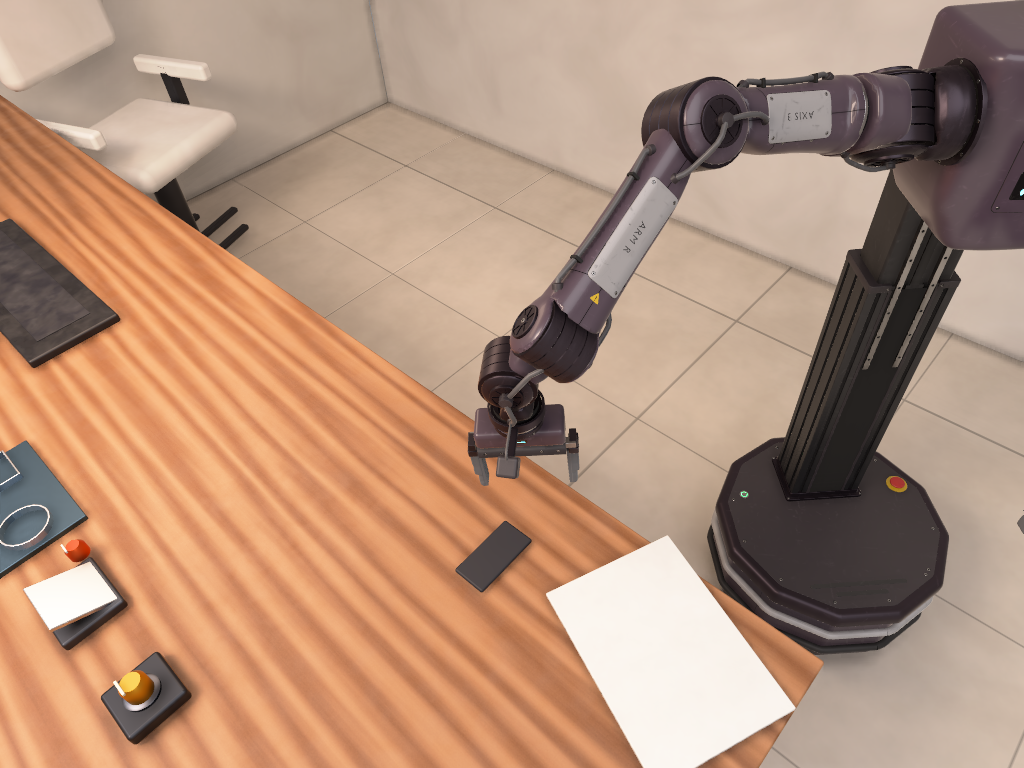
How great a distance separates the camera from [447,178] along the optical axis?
337.9cm

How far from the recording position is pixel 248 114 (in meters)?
3.404

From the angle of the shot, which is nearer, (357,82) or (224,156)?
(224,156)

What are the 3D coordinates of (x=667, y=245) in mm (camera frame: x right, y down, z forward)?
(632, -563, 2921)

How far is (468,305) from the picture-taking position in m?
2.734

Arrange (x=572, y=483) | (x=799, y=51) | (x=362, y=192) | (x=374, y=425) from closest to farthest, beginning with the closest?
(x=374, y=425) < (x=572, y=483) < (x=799, y=51) < (x=362, y=192)

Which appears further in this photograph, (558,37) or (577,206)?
(577,206)

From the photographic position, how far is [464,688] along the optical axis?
3.307ft

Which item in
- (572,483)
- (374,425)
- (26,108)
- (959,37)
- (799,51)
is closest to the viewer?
(959,37)

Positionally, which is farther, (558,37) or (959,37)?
(558,37)

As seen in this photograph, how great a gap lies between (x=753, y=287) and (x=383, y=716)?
86.40 inches

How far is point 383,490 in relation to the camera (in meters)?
1.250

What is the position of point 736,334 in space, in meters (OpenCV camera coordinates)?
(0.793, -0.175, 2.539)

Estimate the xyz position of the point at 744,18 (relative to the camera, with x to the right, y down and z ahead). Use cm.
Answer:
(76.1, -119.6, 235.2)

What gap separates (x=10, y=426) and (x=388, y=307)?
58.54 inches

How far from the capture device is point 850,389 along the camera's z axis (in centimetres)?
147.6

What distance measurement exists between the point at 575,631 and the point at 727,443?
51.46 inches

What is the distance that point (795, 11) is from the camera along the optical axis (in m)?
2.231

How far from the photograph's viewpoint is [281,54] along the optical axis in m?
3.386

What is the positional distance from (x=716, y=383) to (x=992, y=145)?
1529 millimetres

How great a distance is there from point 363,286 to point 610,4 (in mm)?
1409

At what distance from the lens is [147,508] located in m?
1.253

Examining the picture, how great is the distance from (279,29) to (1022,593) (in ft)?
11.634
